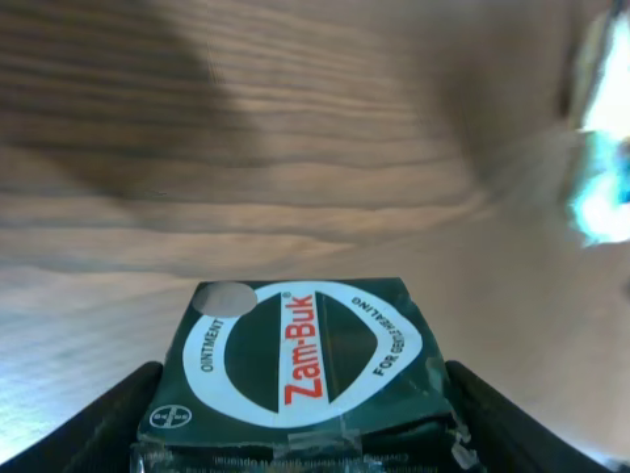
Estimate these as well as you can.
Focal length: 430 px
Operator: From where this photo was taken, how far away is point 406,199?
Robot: about 29.8 centimeters
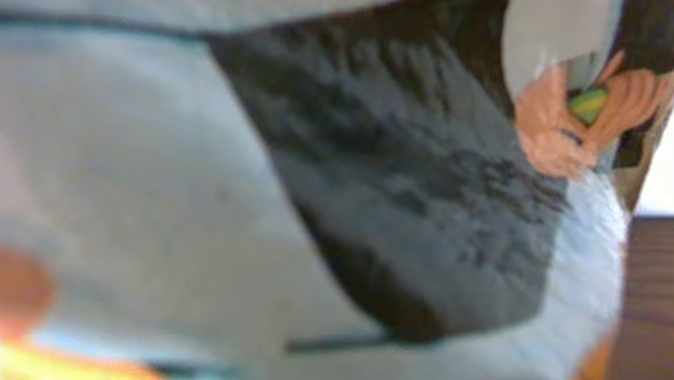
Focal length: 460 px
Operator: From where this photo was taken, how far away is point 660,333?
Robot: about 22.2 centimeters
